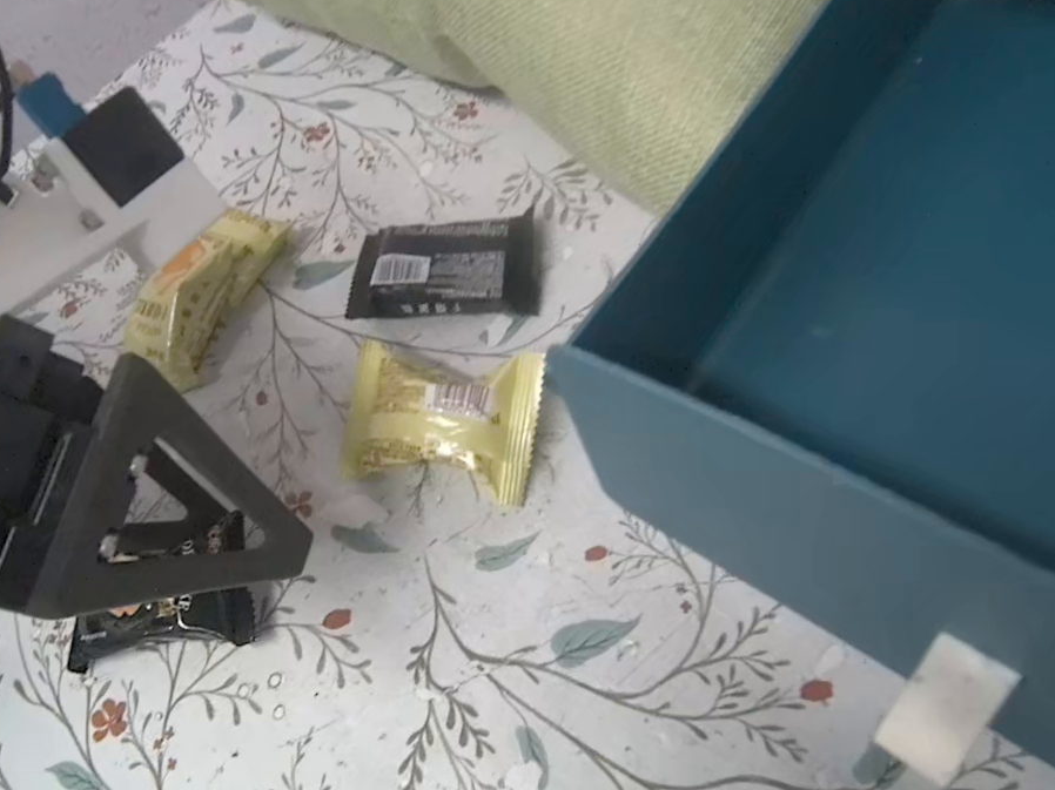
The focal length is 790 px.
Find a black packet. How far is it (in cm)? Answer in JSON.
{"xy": [464, 267], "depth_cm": 35.3}
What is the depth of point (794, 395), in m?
0.209
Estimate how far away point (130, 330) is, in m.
0.384
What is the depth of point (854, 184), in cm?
22.9
